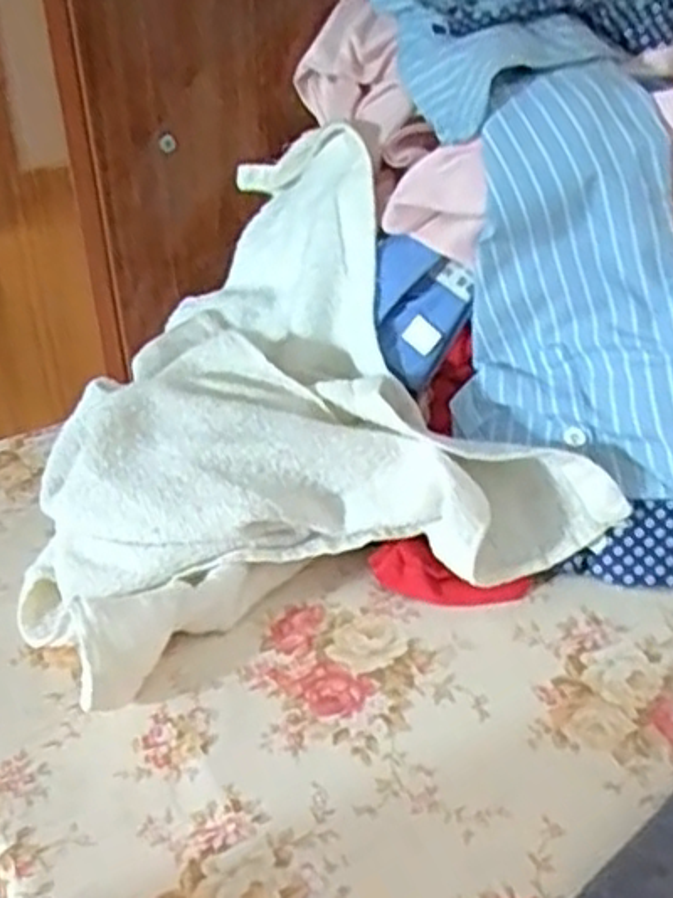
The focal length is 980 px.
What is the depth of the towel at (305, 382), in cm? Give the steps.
Edge pixels: (347, 125), (90, 710)
True size ≈ 37.1 cm
Size in the image = √((347 - 90)² + (710 - 125)²) = 639 px
Distance from the camera = focal length · true size / size in the image = 980 · 37.1 / 639 = 56.9 cm
